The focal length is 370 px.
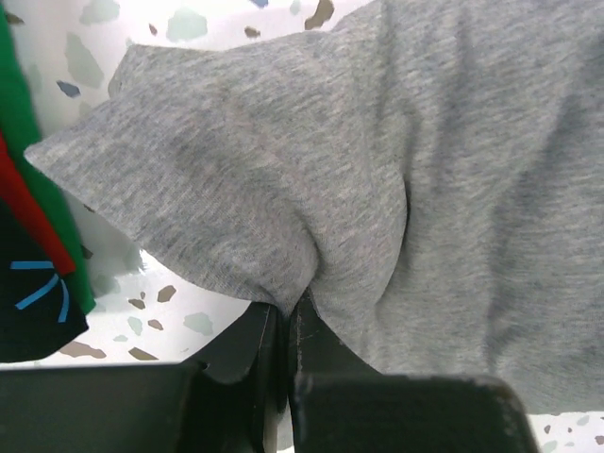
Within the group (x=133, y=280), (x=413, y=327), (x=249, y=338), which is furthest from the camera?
(x=133, y=280)

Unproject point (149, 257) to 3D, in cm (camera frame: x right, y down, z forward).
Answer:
(-9.6, 1.7, 22.1)

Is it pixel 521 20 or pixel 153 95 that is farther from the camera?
pixel 521 20

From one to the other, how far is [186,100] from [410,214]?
89mm

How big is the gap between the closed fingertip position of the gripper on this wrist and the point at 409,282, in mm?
50

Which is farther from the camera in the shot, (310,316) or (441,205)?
(441,205)

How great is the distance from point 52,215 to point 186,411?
0.662ft

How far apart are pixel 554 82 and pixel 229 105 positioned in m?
0.106

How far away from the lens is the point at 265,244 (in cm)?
10.6

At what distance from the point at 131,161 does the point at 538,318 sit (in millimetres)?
152

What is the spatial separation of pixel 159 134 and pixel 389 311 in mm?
116

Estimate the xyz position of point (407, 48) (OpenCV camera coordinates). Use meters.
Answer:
(0.034, -0.061, 0.124)

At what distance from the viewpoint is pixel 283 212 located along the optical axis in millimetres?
112

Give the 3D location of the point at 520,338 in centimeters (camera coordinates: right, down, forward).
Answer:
(8.6, 4.4, 14.8)

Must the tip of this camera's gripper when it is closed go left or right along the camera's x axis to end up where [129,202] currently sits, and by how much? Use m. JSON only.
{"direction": "left", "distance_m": 0.038}

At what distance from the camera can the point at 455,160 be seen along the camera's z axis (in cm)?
13.2

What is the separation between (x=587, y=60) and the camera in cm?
12.2

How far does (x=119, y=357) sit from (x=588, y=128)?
0.273 m

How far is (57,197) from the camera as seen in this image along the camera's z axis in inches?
7.74

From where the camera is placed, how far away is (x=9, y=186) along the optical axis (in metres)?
0.164

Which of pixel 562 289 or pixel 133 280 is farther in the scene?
pixel 133 280

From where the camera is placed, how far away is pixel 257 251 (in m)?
0.105

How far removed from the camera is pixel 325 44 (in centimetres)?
11.7

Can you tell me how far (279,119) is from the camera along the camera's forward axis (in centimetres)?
10.9

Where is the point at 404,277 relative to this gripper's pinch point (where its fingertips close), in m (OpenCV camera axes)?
(0.048, -0.004, 0.003)

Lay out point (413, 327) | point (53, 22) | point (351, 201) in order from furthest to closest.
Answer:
point (53, 22), point (413, 327), point (351, 201)

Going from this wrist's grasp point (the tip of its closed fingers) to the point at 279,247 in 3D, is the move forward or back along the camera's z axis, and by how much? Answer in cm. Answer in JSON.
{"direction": "back", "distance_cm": 4.0}
